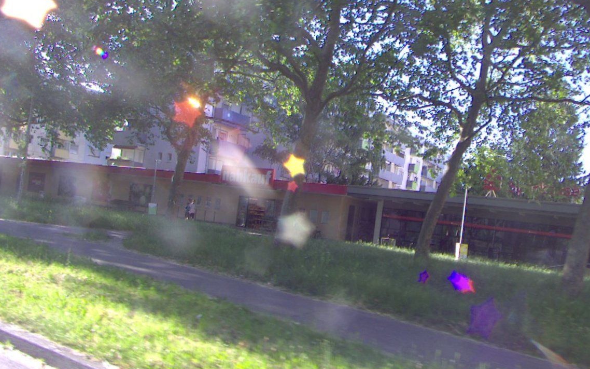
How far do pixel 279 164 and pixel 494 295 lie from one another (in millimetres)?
48374

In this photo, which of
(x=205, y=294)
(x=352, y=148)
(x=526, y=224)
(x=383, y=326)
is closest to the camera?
(x=383, y=326)

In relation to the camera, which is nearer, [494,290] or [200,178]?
[494,290]

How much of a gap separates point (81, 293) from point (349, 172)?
139 ft

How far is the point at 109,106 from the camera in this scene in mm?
29015

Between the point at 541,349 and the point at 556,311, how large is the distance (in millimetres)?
2089

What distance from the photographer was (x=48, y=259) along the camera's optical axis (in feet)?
31.9

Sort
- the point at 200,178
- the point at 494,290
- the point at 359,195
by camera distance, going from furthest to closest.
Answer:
the point at 200,178, the point at 359,195, the point at 494,290

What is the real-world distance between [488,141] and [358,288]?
1884 cm

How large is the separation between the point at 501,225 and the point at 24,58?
85.7 feet

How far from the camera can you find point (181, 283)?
9.17m

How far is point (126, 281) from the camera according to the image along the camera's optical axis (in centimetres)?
825

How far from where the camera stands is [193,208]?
1608 inches

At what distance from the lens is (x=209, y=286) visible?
932cm

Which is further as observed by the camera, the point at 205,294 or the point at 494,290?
the point at 494,290

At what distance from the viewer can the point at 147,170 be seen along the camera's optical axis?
45.2 metres

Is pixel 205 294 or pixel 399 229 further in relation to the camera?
pixel 399 229

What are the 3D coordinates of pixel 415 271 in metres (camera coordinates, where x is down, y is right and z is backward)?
(2.04, 2.94, -12.19)

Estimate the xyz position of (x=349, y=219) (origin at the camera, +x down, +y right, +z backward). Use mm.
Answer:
(2501, 4080, -37551)

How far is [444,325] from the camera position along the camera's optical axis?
24.9 feet

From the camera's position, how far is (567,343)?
6.50 metres

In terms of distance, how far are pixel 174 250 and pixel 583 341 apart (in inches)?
404

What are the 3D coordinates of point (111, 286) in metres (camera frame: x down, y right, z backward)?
(1.43, -2.62, -7.62)
